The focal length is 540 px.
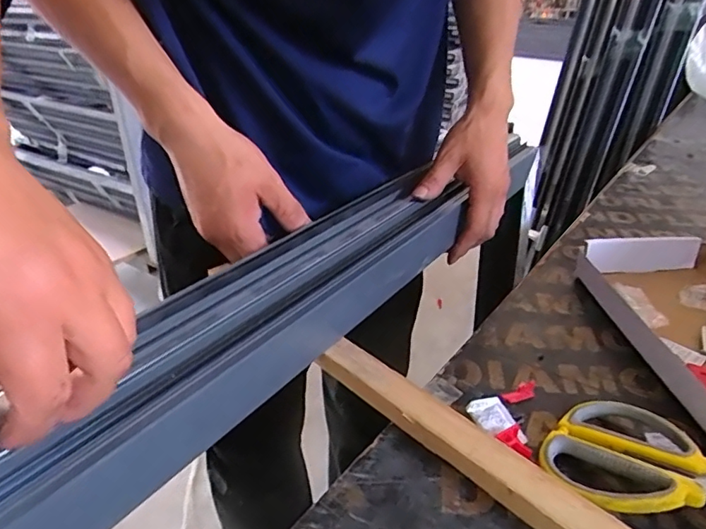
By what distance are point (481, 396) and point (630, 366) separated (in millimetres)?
126

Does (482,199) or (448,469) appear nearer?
(448,469)

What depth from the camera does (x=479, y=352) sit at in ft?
1.375

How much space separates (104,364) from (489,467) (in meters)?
0.208

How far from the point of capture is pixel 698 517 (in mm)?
286

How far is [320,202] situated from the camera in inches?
21.10

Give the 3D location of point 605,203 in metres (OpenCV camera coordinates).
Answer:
(0.339, -0.082, 0.695)

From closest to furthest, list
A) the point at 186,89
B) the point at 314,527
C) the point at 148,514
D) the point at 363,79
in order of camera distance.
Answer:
1. the point at 314,527
2. the point at 186,89
3. the point at 363,79
4. the point at 148,514

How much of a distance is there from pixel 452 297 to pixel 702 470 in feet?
5.304

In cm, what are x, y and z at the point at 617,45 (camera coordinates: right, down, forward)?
(55.5, -46.1, 108.6)

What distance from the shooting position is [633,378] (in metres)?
0.387

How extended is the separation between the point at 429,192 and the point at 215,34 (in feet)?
0.787

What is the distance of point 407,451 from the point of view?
335 millimetres

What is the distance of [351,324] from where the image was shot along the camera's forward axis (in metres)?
0.437

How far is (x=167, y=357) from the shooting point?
31.8cm

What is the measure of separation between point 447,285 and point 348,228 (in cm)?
147.2

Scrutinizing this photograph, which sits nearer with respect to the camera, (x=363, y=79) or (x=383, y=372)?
(x=383, y=372)

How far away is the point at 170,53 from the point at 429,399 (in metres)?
0.335

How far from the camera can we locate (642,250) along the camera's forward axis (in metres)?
0.525

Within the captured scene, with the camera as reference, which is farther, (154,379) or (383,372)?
(383,372)

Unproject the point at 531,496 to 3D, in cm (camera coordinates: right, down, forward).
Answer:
(9.6, 12.5, 28.2)

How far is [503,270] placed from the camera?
860mm

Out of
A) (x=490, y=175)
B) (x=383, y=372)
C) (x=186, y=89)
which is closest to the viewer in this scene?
(x=383, y=372)
